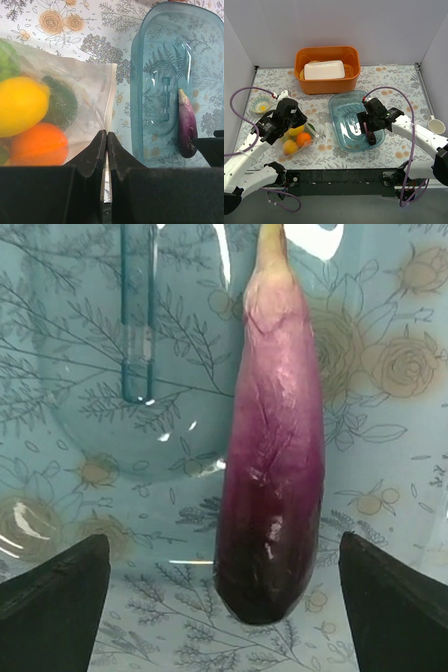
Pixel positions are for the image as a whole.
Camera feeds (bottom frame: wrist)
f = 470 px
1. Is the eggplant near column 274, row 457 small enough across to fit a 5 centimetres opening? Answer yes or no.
Yes.
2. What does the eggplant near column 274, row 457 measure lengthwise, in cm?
14.4
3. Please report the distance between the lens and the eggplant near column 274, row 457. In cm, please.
18.2
